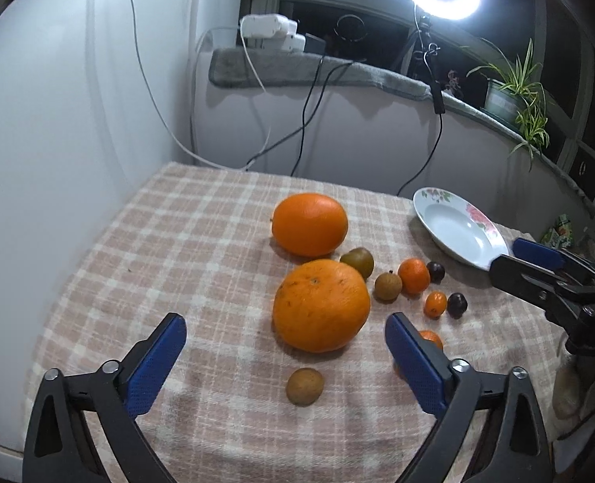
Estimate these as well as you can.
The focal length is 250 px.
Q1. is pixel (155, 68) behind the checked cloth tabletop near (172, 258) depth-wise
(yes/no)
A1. yes

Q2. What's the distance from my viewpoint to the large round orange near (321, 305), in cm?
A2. approximately 15.2cm

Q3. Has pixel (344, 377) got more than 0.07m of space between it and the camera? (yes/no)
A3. yes

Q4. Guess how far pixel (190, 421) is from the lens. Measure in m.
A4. approximately 0.120m

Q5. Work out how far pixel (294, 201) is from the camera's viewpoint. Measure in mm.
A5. approximately 230mm

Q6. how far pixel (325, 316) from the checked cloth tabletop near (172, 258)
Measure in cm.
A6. approximately 16.3cm

